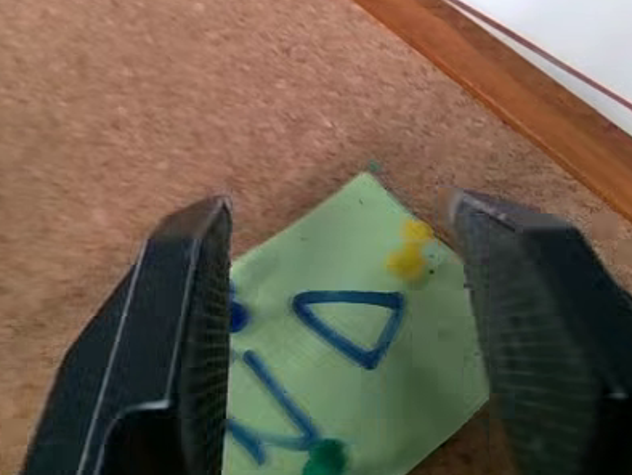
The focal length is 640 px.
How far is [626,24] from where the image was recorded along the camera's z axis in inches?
7.21

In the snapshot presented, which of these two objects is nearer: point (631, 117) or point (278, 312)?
point (278, 312)

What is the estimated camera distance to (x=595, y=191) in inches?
5.55

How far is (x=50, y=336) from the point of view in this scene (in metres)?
0.124

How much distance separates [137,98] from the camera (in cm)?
15.7

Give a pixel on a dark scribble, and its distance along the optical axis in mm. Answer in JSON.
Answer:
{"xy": [291, 410], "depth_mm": 116}

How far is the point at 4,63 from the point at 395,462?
141 mm

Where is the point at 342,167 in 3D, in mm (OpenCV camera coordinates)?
(6, -16, 145)

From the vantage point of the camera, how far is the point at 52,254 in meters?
0.133

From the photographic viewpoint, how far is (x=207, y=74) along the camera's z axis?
16.1 cm

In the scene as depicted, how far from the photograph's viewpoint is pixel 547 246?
0.086 m

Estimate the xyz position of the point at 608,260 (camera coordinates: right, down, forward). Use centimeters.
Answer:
(6.0, 0.5, 13.3)

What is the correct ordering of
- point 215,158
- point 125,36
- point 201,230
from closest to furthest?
point 201,230 → point 215,158 → point 125,36

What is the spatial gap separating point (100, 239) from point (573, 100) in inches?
4.49

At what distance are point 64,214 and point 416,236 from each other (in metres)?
0.077

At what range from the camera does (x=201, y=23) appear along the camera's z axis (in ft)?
0.563

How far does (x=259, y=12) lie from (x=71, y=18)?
0.179 ft

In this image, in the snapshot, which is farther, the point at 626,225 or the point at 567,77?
the point at 567,77
